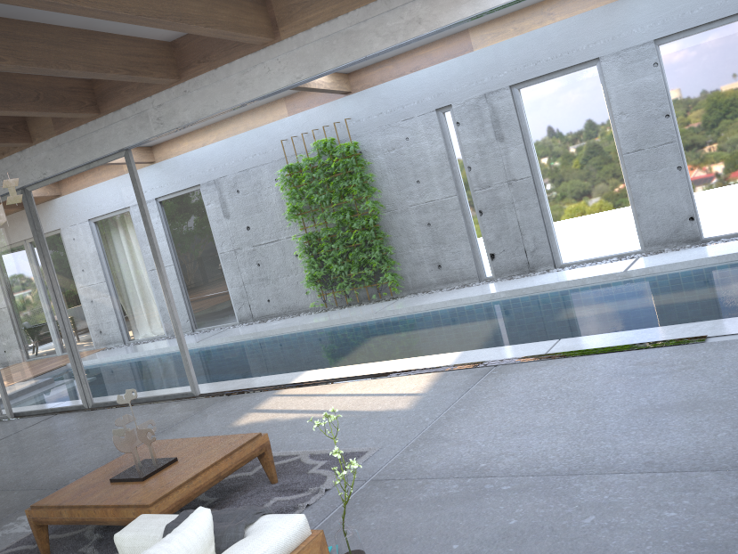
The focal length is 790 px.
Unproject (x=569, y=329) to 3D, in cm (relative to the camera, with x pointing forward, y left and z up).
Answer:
(737, -185, -49)

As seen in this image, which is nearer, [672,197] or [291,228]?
[672,197]

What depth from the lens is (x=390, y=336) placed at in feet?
30.6

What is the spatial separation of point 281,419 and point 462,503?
282 centimetres

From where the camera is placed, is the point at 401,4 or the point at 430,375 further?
the point at 430,375

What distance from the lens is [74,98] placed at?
25.6 ft

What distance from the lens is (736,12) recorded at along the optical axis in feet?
29.0

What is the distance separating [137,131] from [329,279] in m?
4.84

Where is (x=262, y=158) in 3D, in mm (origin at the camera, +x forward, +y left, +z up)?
(12470, 1701, 1892)

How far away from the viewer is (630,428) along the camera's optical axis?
4.48m

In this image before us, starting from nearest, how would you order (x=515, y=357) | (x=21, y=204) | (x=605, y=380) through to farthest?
(x=605, y=380), (x=515, y=357), (x=21, y=204)

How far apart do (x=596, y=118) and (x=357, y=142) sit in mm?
3371

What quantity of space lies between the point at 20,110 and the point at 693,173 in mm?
7479

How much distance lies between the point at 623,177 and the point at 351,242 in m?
3.95

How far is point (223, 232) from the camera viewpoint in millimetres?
13213

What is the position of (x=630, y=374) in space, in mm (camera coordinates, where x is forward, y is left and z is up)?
(5426, -1772, -659)

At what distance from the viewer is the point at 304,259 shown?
1235 centimetres

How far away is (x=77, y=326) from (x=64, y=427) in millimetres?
1223

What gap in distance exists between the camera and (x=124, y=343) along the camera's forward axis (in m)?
8.90

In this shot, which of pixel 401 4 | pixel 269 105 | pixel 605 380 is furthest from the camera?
pixel 269 105

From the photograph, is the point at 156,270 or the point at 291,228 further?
the point at 291,228

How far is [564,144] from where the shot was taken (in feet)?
33.4

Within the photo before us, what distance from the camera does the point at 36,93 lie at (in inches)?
292
